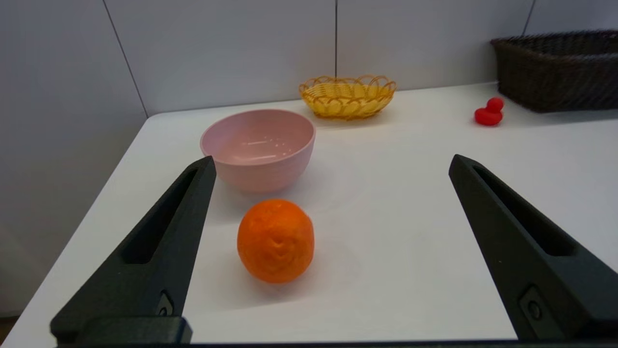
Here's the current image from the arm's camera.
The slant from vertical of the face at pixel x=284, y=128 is 24 deg.
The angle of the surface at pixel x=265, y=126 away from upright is 23 deg.
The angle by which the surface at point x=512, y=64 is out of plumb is 14 deg.
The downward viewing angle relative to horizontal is 36 deg.
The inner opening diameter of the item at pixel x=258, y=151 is 14.6 cm.
